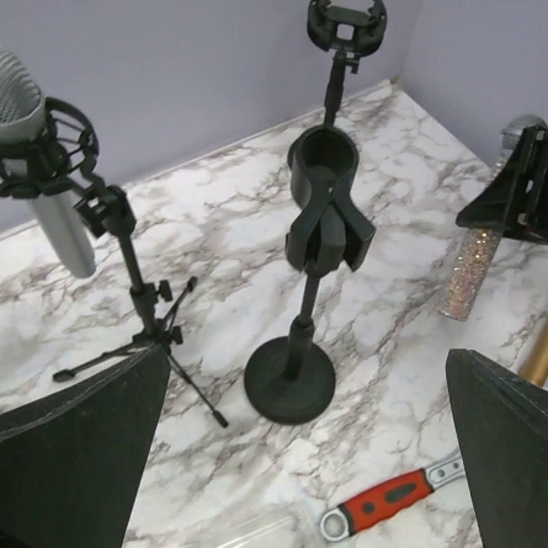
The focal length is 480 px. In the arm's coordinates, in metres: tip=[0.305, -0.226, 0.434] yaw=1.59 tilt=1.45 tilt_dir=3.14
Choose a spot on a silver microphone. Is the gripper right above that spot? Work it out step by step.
Silver microphone: at (0, 101)
Where the gripper would land: (257, 535)
Error right in the picture ≈ -0.189 m
Error up in the picture ≈ 0.201 m
Picture right, in the arm's axes = (cos(yaw), sin(yaw)) = (cos(1.59), sin(1.59)) = (-0.019, 1.000)
Picture up, in the arm's axes = (-sin(yaw), cos(yaw)) = (-1.000, -0.019)
Move = error right * picture right + error up * picture up = -0.189 * (-0.019, 1.000) + 0.201 * (-1.000, -0.019) = (-0.197, -0.193) m
New position = tip + move = (0.305, -0.226) + (-0.197, -0.193) = (0.108, -0.419) m
Distance to move = sqrt((-0.197)^2 + (-0.193)^2) = 0.276 m
Lined up (within 0.02 m)? 0.276 >= 0.02, so no
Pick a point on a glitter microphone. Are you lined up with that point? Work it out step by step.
Glitter microphone: at (479, 245)
Where the gripper would land: (257, 535)
Error right in the picture ≈ 0.211 m
Error up in the picture ≈ 0.270 m
Picture right, in the arm's axes = (cos(yaw), sin(yaw)) = (cos(1.59), sin(1.59)) = (-0.019, 1.000)
Picture up, in the arm's axes = (-sin(yaw), cos(yaw)) = (-1.000, -0.019)
Move = error right * picture right + error up * picture up = 0.211 * (-0.019, 1.000) + 0.270 * (-1.000, -0.019) = (-0.274, 0.206) m
New position = tip + move = (0.305, -0.226) + (-0.274, 0.206) = (0.031, -0.020) m
Distance to move = sqrt((-0.274)^2 + 0.206^2) = 0.343 m
Lined up (within 0.02 m)? 0.343 >= 0.02, so no
